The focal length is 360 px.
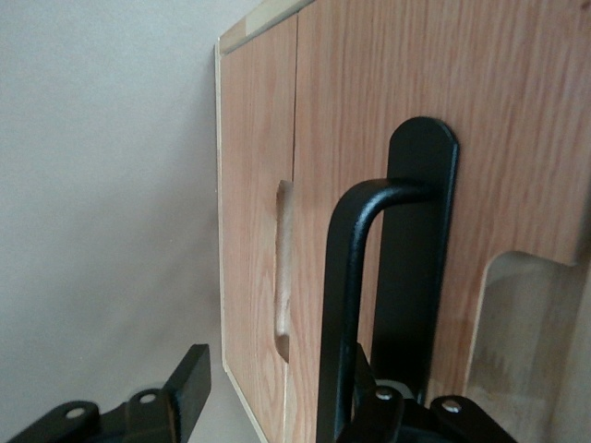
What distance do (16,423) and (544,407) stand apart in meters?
0.408

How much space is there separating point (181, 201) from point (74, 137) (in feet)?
0.326

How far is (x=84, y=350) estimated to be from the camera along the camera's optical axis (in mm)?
330

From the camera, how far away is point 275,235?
0.242 meters

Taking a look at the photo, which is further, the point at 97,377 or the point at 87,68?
the point at 97,377

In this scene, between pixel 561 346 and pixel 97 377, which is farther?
pixel 97 377

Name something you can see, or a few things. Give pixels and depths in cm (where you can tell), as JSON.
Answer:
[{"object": "thin black wire handle", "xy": [346, 295]}, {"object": "slot grip", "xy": [282, 268], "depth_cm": 24.2}, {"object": "top drawer", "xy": [517, 138], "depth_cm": 9.7}]

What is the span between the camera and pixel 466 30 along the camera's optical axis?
0.354 ft

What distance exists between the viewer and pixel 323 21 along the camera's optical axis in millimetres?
171

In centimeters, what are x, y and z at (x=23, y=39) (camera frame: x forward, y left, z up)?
(25.8, 19.8, 13.5)

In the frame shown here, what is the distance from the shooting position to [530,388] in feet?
0.330

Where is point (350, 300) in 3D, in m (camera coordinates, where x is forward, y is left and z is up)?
(0.109, -0.016, -0.022)

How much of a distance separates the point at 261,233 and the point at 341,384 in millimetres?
158

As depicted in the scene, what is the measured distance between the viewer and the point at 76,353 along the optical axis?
0.327 m

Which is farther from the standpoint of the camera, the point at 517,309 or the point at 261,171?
the point at 261,171

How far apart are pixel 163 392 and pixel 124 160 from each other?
0.247 metres

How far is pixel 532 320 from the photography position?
0.099 metres

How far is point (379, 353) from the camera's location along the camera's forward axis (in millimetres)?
140
